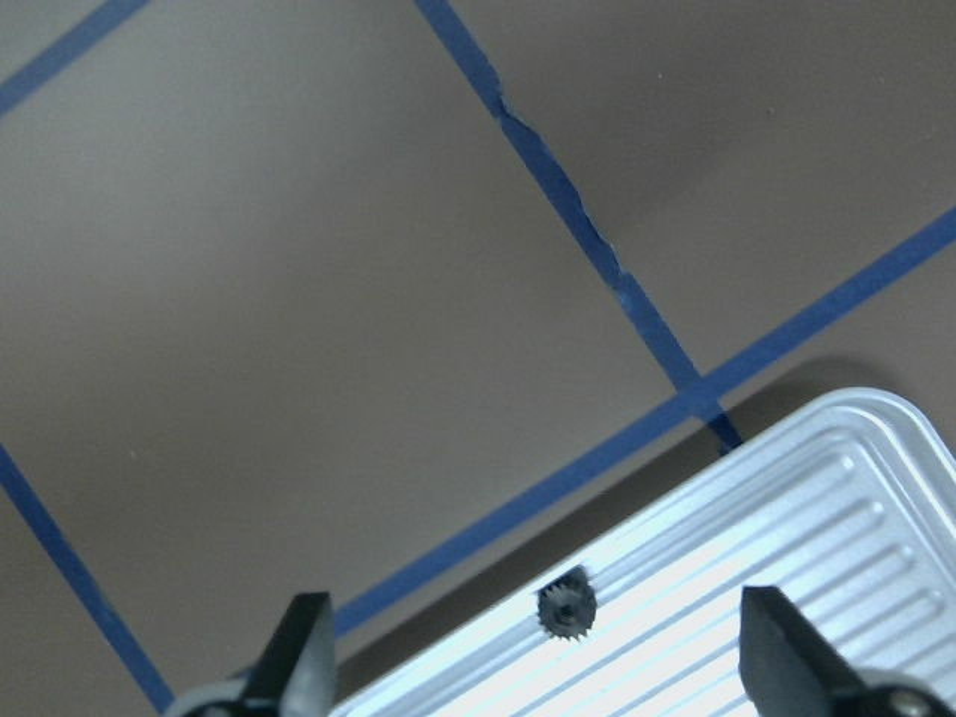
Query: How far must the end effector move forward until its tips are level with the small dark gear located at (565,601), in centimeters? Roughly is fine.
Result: About 8 cm along the axis.
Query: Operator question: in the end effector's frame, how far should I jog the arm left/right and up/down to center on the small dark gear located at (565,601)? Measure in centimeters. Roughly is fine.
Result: You'd move 2 cm to the right and 4 cm down.
